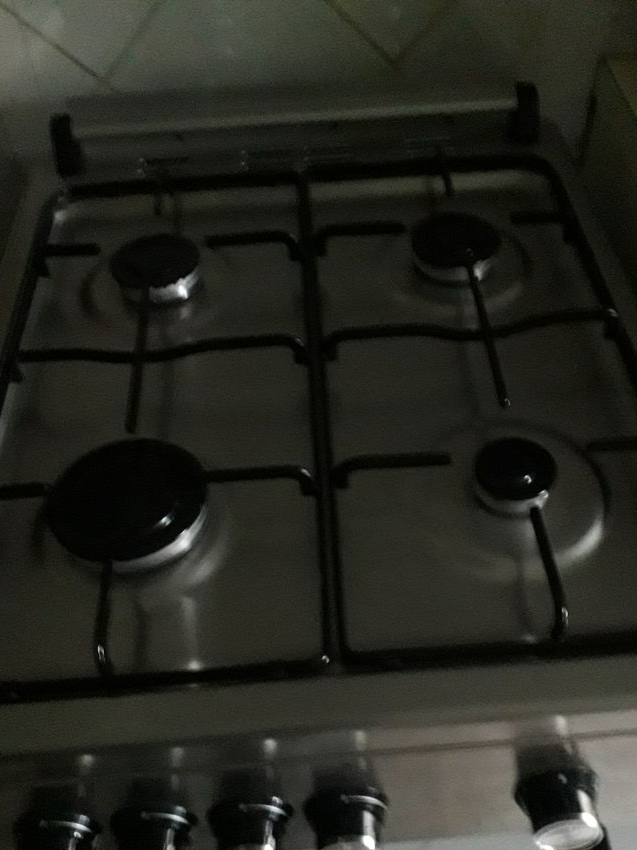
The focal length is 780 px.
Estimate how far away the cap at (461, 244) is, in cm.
62.4
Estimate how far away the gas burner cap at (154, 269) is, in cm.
61.6
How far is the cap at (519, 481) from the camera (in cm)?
48.4
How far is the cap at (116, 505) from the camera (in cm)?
47.8
